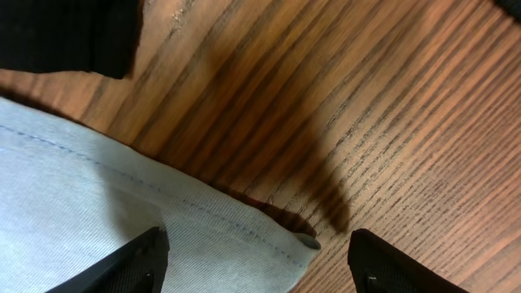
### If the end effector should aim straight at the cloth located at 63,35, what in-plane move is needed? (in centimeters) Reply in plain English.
For a straight-on approach to the cloth located at 63,35, shift the end effector 4.9 centimeters left and 6.9 centimeters up.

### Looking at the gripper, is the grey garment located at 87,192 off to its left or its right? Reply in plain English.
To line up with the grey garment, the gripper must shift left.

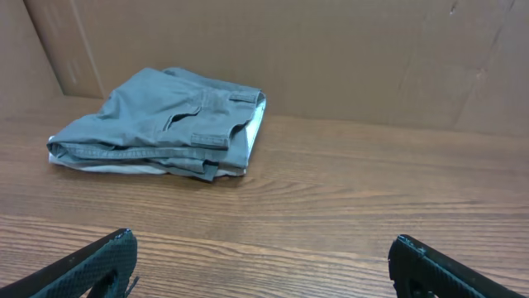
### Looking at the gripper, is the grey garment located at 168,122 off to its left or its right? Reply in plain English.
To line up with the grey garment located at 168,122, the gripper must shift left.

